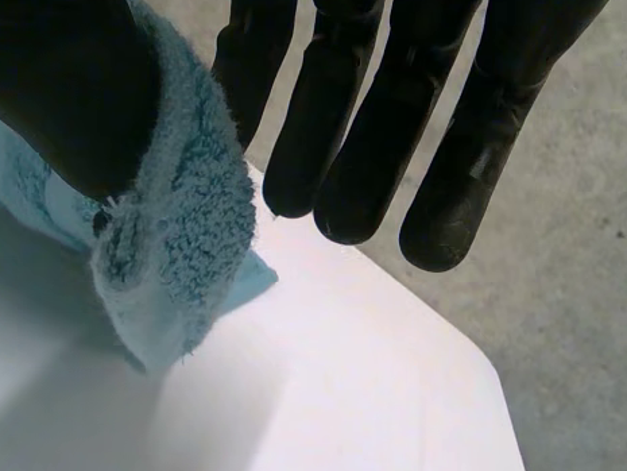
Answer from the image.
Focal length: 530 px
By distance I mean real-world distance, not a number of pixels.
The direct distance between pixel (77, 437) and pixel (18, 460) works out to 1.1 in.
In this image, the depth of pixel (18, 460) is roughly 7.5 in.
Pixel (566, 169) is farther from the camera than pixel (395, 455) by 10.1 in.
